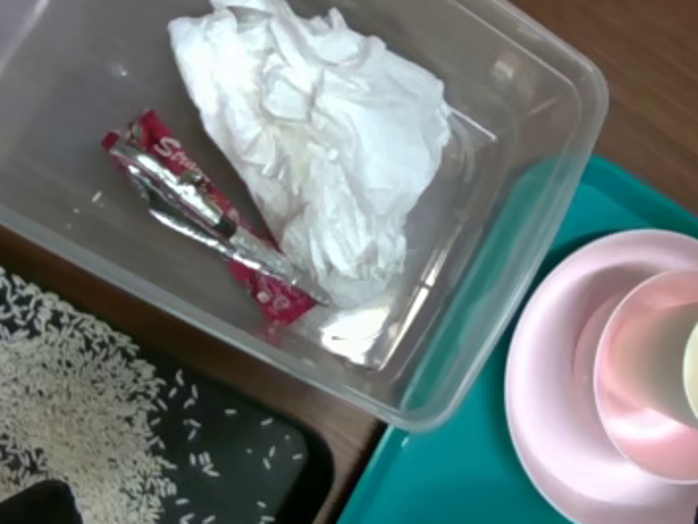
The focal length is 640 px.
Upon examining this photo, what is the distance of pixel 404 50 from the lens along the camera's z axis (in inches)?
14.28

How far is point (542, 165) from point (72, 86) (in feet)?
0.818

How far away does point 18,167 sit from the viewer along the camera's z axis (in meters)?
0.344

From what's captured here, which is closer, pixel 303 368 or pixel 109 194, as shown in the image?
pixel 303 368

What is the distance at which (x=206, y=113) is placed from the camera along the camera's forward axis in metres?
0.328

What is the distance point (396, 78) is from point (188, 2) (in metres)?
0.121

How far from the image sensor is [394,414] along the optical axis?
26.9cm

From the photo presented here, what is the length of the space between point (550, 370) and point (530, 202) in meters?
0.105

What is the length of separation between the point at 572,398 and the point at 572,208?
11.5cm

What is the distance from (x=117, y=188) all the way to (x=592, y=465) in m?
0.315

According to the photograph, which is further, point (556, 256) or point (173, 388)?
point (556, 256)

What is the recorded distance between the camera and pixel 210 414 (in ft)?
1.161

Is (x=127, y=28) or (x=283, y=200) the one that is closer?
(x=283, y=200)

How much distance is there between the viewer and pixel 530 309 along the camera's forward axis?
1.192ft

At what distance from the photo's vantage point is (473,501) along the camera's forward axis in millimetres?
371

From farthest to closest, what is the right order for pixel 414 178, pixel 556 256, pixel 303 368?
1. pixel 556 256
2. pixel 414 178
3. pixel 303 368

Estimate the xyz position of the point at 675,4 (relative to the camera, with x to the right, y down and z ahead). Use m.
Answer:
(0.212, -0.167, 0.409)

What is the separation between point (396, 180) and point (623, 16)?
0.198m

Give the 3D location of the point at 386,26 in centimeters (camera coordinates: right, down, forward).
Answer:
(2.1, -12.8, 35.6)

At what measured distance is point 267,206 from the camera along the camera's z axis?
329 millimetres

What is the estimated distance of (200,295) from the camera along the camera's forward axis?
1.158 feet

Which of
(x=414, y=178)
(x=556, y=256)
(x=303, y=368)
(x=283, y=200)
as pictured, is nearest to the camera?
(x=303, y=368)

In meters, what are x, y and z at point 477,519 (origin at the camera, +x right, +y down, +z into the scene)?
(0.077, 0.153, 0.371)
